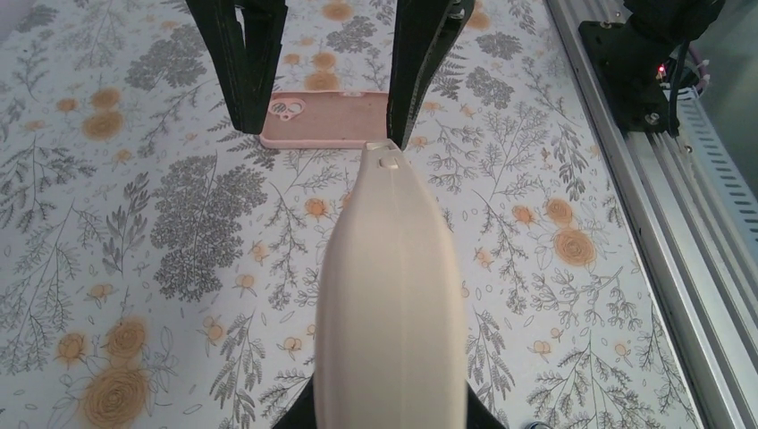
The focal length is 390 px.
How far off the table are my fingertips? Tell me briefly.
The fingertips are 8.7 inches off the table.
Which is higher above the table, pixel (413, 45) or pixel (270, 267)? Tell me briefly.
The one that's higher is pixel (413, 45).
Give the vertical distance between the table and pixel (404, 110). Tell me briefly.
Pixel (404, 110) is 8.2 inches above the table.
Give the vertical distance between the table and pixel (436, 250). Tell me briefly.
Pixel (436, 250) is 10.2 inches above the table.
